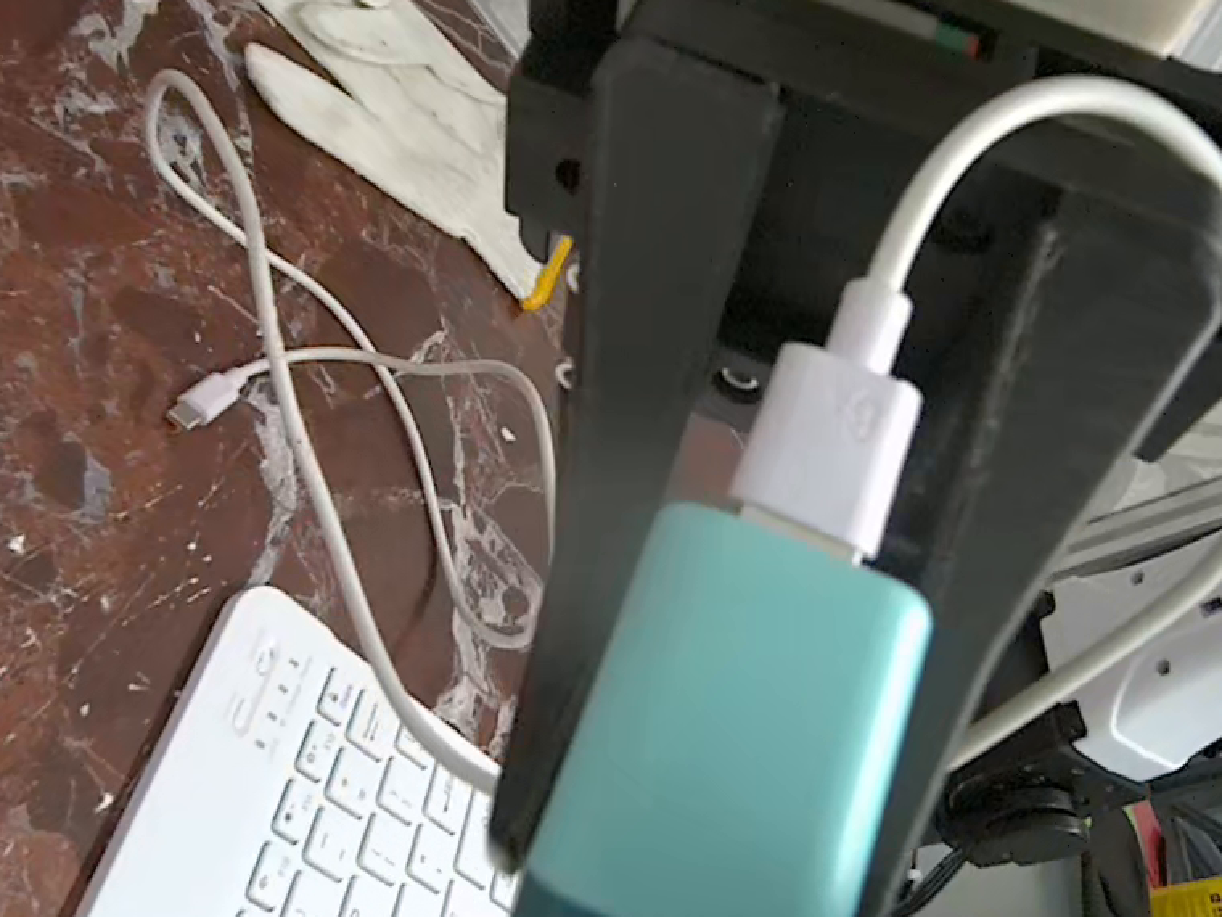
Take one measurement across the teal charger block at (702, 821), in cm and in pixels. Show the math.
Actual size ≈ 2.6 cm
Opposite edges: (562, 768), (866, 883)
Size in pixels = √((866 - 562)² + (883 - 768)²) = 325 px
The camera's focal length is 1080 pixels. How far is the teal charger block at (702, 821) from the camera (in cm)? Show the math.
Distance = focal length · actual size / size in pixels = 1080 · 2.6 / 325 = 8.6 cm
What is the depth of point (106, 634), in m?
0.274
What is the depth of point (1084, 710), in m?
0.407
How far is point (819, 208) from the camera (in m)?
0.127
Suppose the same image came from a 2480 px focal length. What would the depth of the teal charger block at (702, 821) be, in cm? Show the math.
Distance = focal length · actual size / size in pixels = 2480 · 2.6 / 325 = 19.8 cm
